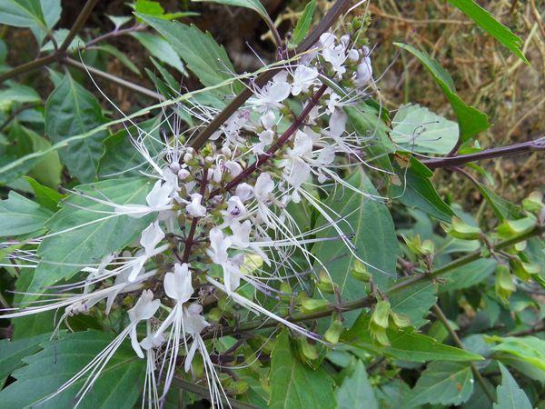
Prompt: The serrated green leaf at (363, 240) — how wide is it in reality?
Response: roughly 3.0cm

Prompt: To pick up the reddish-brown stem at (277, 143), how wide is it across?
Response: roughly 0.3cm

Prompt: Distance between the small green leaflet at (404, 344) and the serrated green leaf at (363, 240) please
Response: roughly 4.3cm

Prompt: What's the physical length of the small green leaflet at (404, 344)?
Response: roughly 5.1cm

